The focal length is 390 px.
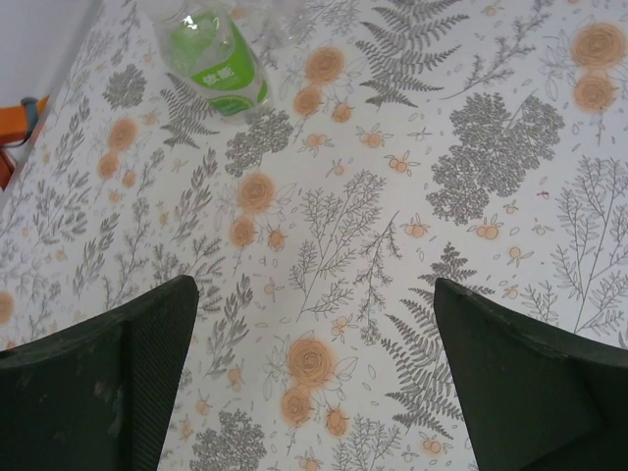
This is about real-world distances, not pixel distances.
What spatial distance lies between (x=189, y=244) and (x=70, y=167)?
205mm

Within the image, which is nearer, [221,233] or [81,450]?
[81,450]

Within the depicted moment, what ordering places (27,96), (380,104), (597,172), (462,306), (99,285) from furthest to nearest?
(27,96) → (99,285) → (380,104) → (597,172) → (462,306)

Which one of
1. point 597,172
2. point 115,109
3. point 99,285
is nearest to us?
point 597,172

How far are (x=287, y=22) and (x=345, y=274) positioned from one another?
10.89 inches

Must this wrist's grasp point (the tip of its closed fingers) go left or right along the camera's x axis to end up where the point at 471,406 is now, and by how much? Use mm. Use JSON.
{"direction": "right", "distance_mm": 46}

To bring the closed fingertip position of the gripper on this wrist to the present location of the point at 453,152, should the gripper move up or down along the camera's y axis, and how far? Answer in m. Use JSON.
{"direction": "up", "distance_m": 0.093}

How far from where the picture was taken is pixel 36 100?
0.52 meters

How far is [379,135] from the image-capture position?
0.36 metres

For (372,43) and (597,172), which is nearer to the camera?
(597,172)

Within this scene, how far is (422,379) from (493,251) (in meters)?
0.12

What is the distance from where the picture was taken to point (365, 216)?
1.167 ft

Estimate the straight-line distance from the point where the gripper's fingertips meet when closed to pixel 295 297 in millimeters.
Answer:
219

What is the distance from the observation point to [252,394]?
0.36 meters

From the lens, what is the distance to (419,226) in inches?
13.41

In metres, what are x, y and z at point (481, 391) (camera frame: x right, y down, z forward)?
(0.046, 0.042, 0.103)

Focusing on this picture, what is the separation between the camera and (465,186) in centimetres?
33.4

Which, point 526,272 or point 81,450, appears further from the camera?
point 526,272

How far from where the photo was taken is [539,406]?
76 mm

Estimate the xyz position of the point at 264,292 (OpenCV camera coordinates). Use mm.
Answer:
(-45, 55, 374)

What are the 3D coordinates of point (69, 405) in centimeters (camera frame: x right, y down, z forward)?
(-4.8, 3.3, 7.5)

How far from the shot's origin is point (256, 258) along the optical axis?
1.252 feet

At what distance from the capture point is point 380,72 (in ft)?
1.22

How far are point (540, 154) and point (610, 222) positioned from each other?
0.07 m

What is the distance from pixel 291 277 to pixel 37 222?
13.56 inches

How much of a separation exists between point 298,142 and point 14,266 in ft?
1.29

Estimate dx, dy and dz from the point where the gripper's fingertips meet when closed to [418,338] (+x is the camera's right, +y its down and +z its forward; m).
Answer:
(0.091, 0.068, 0.179)
